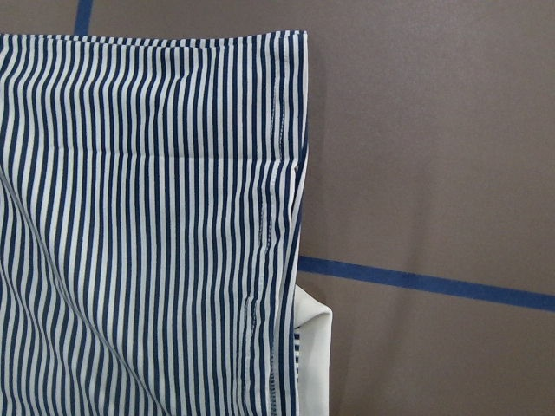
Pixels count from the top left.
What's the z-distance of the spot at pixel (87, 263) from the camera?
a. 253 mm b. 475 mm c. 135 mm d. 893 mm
a.
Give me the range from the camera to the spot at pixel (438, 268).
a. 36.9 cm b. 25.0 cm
b.
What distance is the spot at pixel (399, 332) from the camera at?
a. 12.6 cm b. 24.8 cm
b.
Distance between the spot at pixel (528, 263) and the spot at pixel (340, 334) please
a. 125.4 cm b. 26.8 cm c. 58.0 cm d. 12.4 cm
d.
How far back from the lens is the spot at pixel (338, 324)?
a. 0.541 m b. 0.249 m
b.
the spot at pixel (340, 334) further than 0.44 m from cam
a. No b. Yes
a.
